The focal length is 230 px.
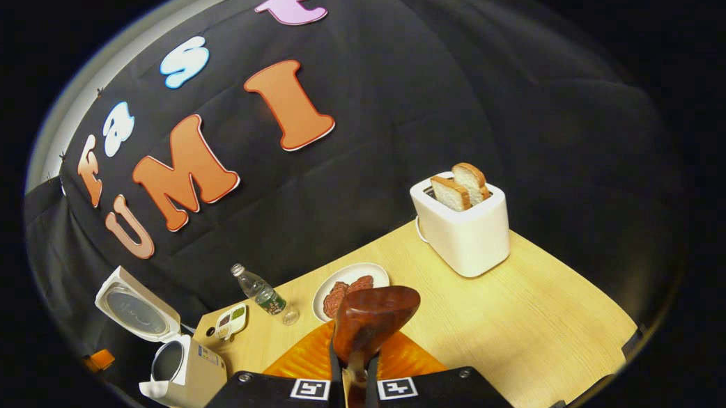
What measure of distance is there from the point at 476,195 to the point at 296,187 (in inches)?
18.51

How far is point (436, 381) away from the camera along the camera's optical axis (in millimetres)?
57

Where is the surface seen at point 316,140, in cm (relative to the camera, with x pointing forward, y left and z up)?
(58.3, 12.5, 20.1)

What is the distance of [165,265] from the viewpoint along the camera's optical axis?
0.546 metres

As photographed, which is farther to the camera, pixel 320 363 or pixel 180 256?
pixel 180 256

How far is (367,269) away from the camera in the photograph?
52.8cm

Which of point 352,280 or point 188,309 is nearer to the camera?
point 352,280

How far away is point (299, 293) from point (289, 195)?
330 mm

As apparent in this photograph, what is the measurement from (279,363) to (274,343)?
0.500 metres

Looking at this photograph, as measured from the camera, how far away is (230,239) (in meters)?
0.625

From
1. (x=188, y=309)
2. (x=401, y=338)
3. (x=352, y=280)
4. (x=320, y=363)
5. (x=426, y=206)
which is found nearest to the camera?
(x=320, y=363)

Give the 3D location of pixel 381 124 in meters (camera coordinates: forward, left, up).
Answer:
(0.598, -0.054, 0.258)

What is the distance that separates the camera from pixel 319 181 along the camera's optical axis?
622 mm

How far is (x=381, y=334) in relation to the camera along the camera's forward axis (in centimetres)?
7.6

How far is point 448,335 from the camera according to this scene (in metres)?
0.283

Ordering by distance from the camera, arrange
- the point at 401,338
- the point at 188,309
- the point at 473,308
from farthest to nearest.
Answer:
the point at 188,309, the point at 473,308, the point at 401,338

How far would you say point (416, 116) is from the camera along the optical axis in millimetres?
604

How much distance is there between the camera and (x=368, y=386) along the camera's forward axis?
0.061m

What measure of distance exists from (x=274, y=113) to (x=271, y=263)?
0.539m

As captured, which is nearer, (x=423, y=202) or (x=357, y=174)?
(x=423, y=202)

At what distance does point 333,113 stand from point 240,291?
77.2cm

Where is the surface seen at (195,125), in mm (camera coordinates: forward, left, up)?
(482, 485, 277)
